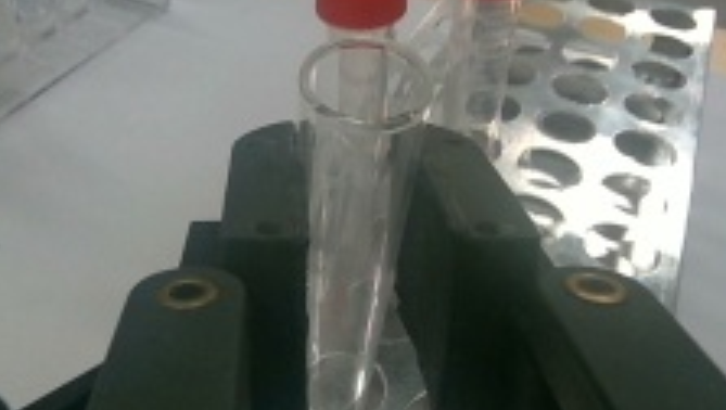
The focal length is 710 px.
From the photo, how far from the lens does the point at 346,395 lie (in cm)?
12.1

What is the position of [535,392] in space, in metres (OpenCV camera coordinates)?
(0.018, 0.020, 0.079)

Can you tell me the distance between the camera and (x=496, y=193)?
87mm

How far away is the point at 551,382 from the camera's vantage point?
0.071m

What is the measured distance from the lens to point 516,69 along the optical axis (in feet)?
0.819

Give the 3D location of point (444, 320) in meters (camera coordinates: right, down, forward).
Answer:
(0.009, 0.013, 0.082)

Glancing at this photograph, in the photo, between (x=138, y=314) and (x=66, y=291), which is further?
(x=66, y=291)

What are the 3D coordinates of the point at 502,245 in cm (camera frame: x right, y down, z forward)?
(1.5, 0.4, 7.9)

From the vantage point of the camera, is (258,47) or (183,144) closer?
(183,144)

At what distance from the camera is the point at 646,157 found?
216mm

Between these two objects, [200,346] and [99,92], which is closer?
[200,346]

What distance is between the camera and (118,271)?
0.853 ft

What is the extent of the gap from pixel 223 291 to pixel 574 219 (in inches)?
5.55

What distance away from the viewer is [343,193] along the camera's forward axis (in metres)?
0.086

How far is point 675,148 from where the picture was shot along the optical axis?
0.726 feet

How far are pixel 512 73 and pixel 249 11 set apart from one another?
0.218m

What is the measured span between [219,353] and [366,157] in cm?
3.1

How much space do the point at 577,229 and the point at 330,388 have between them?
99 millimetres

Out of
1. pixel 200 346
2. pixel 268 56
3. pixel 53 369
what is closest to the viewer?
pixel 200 346

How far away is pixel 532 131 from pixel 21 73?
235 mm

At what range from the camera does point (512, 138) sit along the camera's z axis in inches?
8.59

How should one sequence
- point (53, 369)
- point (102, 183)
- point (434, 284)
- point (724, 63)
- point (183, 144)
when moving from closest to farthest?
1. point (434, 284)
2. point (53, 369)
3. point (102, 183)
4. point (183, 144)
5. point (724, 63)
